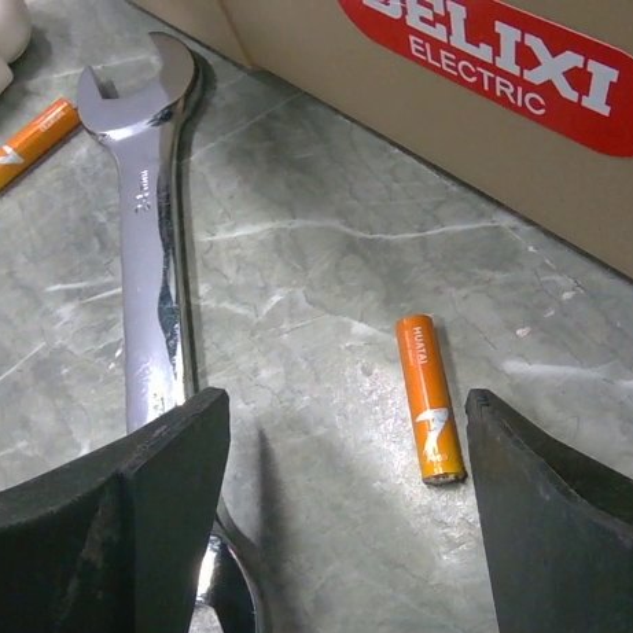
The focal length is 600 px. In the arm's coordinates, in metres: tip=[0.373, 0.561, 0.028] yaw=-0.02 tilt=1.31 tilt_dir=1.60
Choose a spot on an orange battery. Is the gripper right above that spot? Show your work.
Orange battery: pixel (431, 411)
Spot straight below the gripper: (356, 415)
Offset right in the image ≈ 0.021 m
Offset up in the image ≈ -0.003 m
Image right, in the arm's axes = (cos(yaw), sin(yaw)) = (cos(-0.02), sin(-0.02)) = (1.000, -0.020)
Image up, in the arm's axes = (-sin(yaw), cos(yaw)) = (0.020, 1.000)
Move = offset right × image right + offset up × image up = 0.021 × (1.000, -0.020) + (-0.003) × (0.020, 1.000) = (0.021, -0.003) m
Goal = tip + move = (0.373, 0.561) + (0.021, -0.003) = (0.394, 0.558) m
Length of the move = √(0.021² + (-0.003)²) = 0.021 m
Lined up (within 0.02 m)? 0.021 ≥ 0.02, so no
